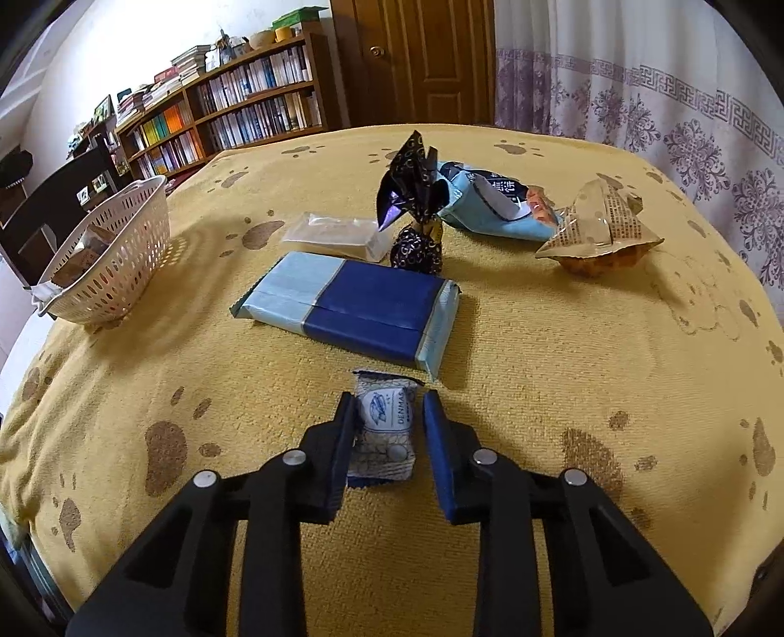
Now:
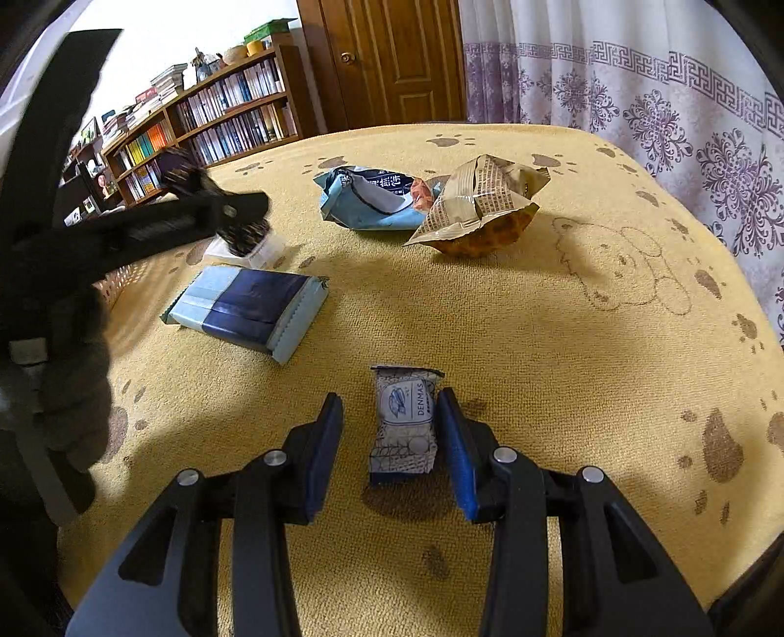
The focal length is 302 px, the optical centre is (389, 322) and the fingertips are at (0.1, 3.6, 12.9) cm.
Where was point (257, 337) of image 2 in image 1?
[402, 346]
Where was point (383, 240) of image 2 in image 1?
[498, 247]
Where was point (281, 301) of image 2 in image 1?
[423, 305]
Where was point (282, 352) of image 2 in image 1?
[432, 364]
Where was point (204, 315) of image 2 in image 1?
[304, 313]
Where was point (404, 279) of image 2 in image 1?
[535, 291]
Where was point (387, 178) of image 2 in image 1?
[501, 183]
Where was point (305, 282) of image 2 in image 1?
[442, 285]
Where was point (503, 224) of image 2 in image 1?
[628, 250]
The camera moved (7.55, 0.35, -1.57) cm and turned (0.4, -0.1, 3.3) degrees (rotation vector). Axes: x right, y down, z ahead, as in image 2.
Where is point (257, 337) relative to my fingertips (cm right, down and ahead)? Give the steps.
Match in image 1: (402, 346)
Lens distortion: small
Corrected for the turn = (402, 346) rotated by (-0.4, 0.1, -3.3) degrees = (404, 347)
Disparity in x = 404 - 257 = 147 px
Pixels from centre = 404 - 389 = 15 px
Depth = (focal length * move right - pixels from centre * move ahead) / disparity = (302 * 7.55 - 15 * (-1.57)) / 147 = (2280.1 - (-23.55)) / 147 = 2303.65 / 147 = 15.7 cm
Right of the camera ≈ -7.3 cm
Down from the camera ≈ 0.8 cm
Offset = (right, down, depth) - fingertips = (-7.3, 0.8, 15.7) - (0.1, 3.6, 12.9) = (-7.4, -2.8, 2.8) cm
Is that point where the fingertips would close? no
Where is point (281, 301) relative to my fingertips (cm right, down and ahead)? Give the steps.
Match in image 1: (423, 305)
Lens distortion: small
Corrected for the turn = (423, 305) rotated by (-0.4, 0.1, -3.3) degrees = (423, 305)
Disparity in x = 423 - 281 = 142 px
Pixels from centre = 423 - 389 = 34 px
Depth = (focal length * move right - pixels from centre * move ahead) / disparity = (302 * 7.55 - 34 * (-1.57)) / 142 = (2280.1 - (-53.38)) / 142 = 2333.48 / 142 = 16.4 cm
Right of the camera ≈ -6.1 cm
Down from the camera ≈ -1.2 cm
Offset = (right, down, depth) - fingertips = (-6.1, -1.2, 16.4) - (0.1, 3.6, 12.9) = (-6.2, -4.8, 3.5) cm
Is that point where the fingertips would close? no
